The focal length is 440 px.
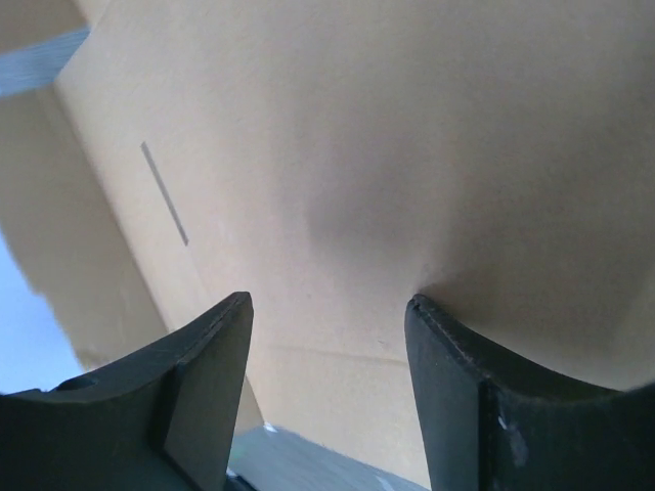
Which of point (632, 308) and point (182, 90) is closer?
point (632, 308)

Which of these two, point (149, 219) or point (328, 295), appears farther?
point (149, 219)

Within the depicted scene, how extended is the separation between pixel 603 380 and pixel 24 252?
13.80 inches

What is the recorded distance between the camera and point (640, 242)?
93 mm

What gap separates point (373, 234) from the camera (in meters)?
0.148

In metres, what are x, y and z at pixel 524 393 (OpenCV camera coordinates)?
(0.030, 0.022, 0.066)

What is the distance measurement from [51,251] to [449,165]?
303 mm

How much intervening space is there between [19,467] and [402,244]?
112 millimetres

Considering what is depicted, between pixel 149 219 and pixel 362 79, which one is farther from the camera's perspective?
pixel 149 219

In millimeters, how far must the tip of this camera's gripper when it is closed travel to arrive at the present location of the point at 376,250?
25

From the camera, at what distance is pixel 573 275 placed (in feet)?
0.348

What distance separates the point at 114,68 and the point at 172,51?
6.2cm

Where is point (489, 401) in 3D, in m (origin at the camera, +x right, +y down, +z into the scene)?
(0.026, 0.025, 0.071)

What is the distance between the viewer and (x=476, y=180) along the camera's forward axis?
0.114 m

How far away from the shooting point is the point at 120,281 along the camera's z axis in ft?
1.059

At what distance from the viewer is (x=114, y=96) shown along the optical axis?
0.786 feet

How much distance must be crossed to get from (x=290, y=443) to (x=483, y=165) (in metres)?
0.217

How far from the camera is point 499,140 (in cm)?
10.6

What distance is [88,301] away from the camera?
321 millimetres

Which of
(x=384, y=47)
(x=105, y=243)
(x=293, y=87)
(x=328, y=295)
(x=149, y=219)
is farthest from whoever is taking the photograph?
(x=105, y=243)

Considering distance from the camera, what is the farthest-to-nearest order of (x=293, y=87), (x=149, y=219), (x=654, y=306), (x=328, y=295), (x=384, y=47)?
(x=149, y=219) > (x=328, y=295) > (x=293, y=87) > (x=384, y=47) > (x=654, y=306)

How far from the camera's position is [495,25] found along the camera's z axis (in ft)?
0.316

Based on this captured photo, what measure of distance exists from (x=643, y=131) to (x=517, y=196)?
0.029 metres

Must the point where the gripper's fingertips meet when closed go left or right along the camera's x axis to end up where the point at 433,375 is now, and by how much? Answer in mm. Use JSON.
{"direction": "right", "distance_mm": 27}

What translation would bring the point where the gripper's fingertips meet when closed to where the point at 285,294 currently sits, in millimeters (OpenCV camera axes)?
(-19, 2, 51)

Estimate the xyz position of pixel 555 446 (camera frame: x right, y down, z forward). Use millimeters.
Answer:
(27, 24, 52)

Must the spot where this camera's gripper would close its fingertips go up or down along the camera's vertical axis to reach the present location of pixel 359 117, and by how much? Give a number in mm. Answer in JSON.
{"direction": "up", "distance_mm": 58}
